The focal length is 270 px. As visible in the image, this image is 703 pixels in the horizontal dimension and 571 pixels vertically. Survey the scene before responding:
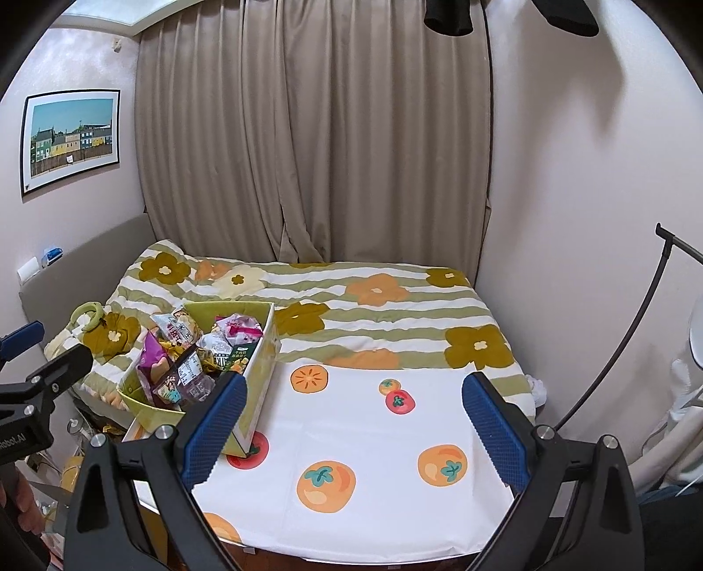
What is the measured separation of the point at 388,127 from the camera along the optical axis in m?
1.204

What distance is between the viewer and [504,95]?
38.08 inches

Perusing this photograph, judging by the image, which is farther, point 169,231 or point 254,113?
point 169,231

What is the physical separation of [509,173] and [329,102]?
3.301 ft

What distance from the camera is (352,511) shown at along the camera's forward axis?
30.8 centimetres

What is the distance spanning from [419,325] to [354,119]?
1.085 metres

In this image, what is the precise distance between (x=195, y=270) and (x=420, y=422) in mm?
1348

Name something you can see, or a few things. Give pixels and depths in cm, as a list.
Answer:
- green-striped flowered quilt (378, 303): 112.5 cm

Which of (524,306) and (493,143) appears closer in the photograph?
(524,306)

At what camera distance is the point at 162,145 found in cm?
120.4

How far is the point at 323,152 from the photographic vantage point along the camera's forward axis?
50.21 inches

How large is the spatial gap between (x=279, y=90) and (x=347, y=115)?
39.4cm

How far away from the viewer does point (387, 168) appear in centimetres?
132.2

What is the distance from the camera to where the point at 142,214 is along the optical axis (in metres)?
1.302

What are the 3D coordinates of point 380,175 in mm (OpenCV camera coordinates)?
(154, -669, 1350)

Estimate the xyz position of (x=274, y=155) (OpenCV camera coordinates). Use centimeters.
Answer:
(-41.5, -77.3, 126.3)

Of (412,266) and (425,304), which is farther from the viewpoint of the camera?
(412,266)

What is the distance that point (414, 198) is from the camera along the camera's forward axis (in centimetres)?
142.8
